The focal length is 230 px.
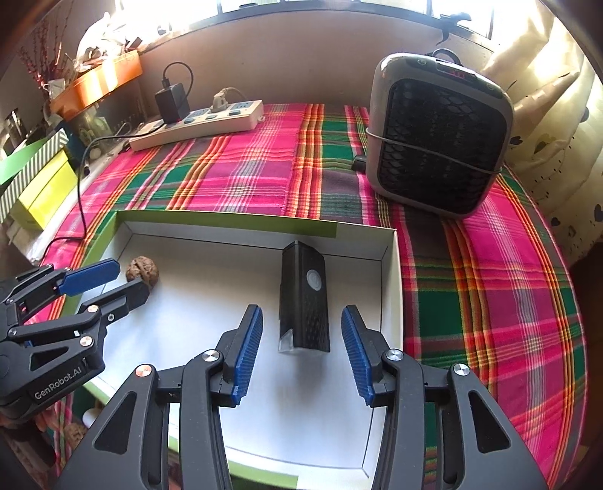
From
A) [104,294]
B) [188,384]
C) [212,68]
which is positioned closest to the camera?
[188,384]

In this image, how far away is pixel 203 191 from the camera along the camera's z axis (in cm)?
22.1

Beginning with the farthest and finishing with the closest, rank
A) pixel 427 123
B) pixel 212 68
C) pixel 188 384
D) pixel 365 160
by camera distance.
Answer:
pixel 212 68, pixel 365 160, pixel 427 123, pixel 188 384

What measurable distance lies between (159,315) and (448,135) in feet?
0.80

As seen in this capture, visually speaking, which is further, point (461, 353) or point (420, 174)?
point (420, 174)

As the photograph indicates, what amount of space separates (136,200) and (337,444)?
1.013ft

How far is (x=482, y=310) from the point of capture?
132mm

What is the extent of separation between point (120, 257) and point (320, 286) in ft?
0.63

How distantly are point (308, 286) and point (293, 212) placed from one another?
8.8 centimetres

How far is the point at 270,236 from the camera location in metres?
0.16

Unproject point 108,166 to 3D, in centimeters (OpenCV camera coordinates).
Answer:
(-37.3, -16.8, 31.4)

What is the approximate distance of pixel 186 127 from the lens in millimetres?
293

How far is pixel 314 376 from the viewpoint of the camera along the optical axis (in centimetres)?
12.0

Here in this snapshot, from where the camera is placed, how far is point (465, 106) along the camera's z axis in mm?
101

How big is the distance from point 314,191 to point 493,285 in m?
0.18

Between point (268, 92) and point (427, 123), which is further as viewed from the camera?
point (268, 92)

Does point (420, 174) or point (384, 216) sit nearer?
point (420, 174)

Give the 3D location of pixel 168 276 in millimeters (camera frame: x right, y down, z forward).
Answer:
(-104, 18, 163)

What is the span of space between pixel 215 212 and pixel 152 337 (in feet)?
0.34

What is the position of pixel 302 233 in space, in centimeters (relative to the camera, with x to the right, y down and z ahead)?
(0.2, -1.3, 15.3)

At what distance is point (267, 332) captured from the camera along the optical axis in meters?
0.14

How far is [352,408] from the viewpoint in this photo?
0.11 meters

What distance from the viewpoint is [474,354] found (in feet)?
0.38
